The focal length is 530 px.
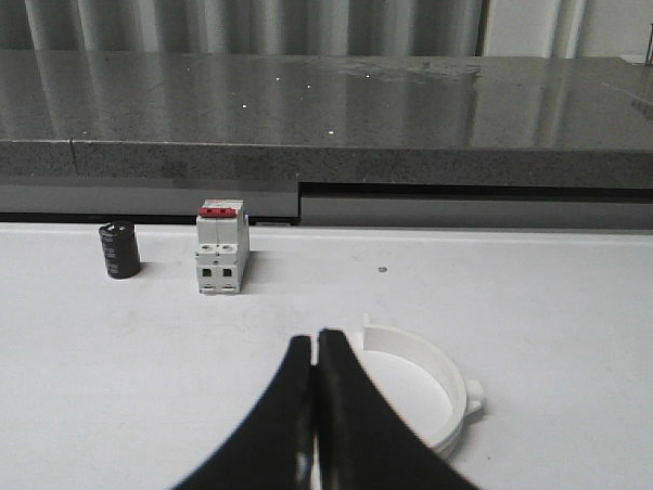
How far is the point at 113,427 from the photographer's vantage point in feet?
1.117

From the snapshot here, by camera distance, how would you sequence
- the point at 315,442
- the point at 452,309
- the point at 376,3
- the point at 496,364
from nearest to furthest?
the point at 315,442, the point at 496,364, the point at 452,309, the point at 376,3

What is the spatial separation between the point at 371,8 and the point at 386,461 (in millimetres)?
1071

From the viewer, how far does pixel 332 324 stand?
1.435 ft

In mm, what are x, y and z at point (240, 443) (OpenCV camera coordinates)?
(-12, 27, 74)

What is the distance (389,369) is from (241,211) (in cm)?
19.1

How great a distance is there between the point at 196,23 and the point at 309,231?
661 millimetres

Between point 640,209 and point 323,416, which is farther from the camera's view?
point 640,209

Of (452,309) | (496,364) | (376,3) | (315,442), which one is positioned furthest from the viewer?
(376,3)

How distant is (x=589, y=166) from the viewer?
539 millimetres

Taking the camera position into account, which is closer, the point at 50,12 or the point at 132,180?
the point at 132,180

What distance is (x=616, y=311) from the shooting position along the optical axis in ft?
1.514

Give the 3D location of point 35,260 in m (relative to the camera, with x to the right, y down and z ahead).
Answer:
(-0.285, 0.015, 0.522)

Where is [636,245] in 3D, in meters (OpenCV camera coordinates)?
(0.320, 0.000, 0.564)

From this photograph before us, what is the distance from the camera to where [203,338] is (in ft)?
1.374

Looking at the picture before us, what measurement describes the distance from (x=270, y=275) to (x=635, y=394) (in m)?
0.301

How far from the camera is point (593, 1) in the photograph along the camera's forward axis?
40.78 inches

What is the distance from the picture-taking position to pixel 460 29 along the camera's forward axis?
3.437 feet

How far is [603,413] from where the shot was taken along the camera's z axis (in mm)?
358

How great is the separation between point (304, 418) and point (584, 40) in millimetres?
1199

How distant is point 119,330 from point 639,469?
0.368 m

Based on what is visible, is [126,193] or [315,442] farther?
[126,193]

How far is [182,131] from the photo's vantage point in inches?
22.60
